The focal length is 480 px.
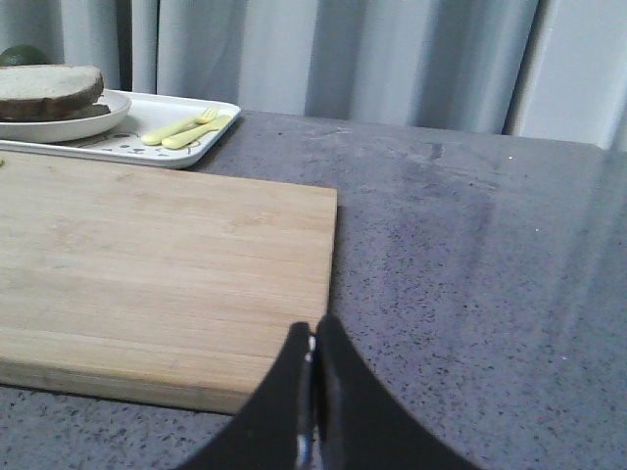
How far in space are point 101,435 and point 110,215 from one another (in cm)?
17.1

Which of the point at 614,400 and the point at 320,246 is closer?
the point at 614,400

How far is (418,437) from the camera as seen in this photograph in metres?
0.067

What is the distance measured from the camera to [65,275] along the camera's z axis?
0.261 metres

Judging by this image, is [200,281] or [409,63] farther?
[409,63]

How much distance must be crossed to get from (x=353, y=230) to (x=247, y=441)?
316 mm

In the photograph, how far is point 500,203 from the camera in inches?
18.32

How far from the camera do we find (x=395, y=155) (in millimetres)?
583

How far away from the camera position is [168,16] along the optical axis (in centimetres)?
67.5

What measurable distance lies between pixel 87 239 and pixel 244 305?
0.118 meters

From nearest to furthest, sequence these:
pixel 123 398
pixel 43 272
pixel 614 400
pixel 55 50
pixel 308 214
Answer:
pixel 123 398, pixel 614 400, pixel 43 272, pixel 308 214, pixel 55 50

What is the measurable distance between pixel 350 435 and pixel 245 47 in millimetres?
735

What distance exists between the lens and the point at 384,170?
52.5 cm

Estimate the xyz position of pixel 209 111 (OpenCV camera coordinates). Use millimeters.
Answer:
(-133, -147, 633)

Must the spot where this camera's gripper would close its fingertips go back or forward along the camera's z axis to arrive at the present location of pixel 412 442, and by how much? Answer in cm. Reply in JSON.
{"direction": "back", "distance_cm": 5.1}

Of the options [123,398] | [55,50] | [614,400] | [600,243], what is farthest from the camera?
[55,50]

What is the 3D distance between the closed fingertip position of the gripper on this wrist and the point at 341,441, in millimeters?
50

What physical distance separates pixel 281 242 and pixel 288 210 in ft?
0.171

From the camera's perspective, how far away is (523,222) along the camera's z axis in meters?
0.425

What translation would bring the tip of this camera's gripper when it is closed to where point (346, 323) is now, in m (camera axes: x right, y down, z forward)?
(0.017, 0.024, 0.153)

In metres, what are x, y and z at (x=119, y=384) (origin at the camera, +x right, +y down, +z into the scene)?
(-0.080, 0.067, 0.203)

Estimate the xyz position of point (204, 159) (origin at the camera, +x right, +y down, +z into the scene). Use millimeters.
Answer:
(-111, -67, 504)

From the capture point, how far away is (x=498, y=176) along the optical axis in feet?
1.768

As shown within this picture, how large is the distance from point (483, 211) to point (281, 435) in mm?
410

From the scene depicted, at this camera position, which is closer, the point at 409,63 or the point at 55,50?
the point at 409,63

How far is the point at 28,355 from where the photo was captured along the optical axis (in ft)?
0.676

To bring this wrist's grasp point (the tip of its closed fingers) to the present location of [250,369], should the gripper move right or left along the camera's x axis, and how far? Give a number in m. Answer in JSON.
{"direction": "left", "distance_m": 0.029}
